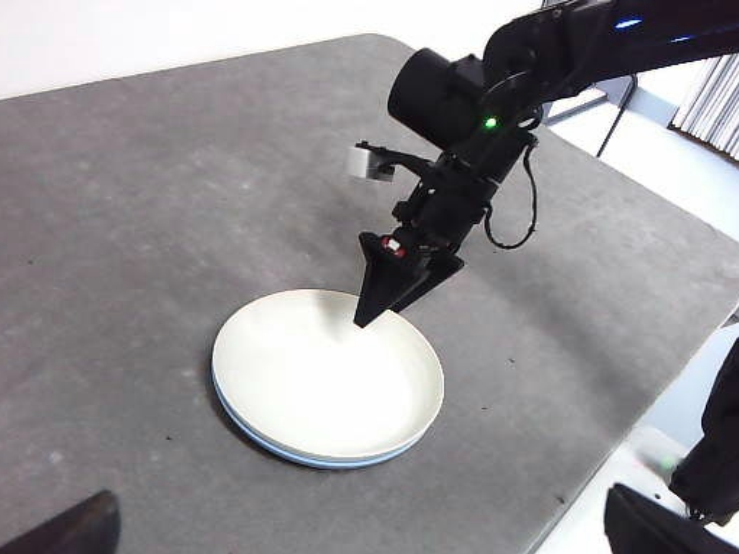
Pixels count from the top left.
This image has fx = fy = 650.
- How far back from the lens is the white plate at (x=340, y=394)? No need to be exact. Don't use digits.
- Fifty-eight centimetres.
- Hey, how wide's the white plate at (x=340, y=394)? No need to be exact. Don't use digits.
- Twenty centimetres.
